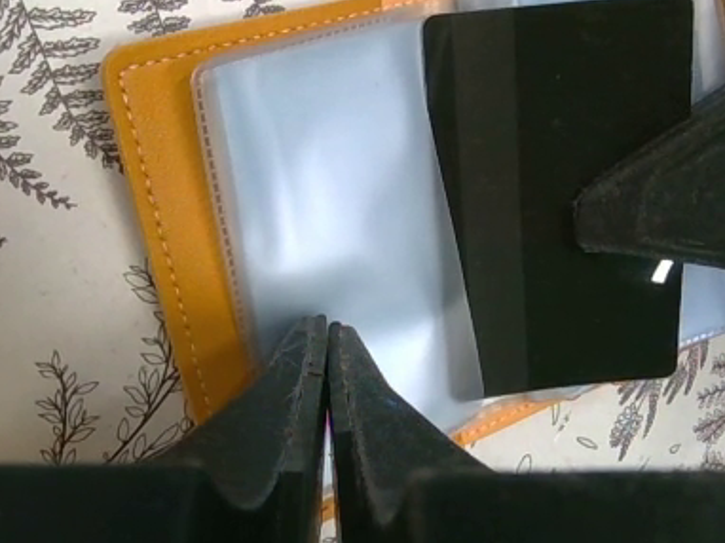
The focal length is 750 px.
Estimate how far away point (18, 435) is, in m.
0.132
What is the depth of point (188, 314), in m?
0.140
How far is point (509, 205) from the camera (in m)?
0.161
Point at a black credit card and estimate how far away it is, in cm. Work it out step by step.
Pixel: (545, 92)
Edge pixels: (555, 6), (589, 382)
Apparent size = √((589 − 555)² + (382 − 6)²) = 378 px
Real size ≈ 8.3 cm
Distance from the camera = focal length × real size ÷ apparent size = 750 × 8.3 ÷ 378 = 16.5 cm
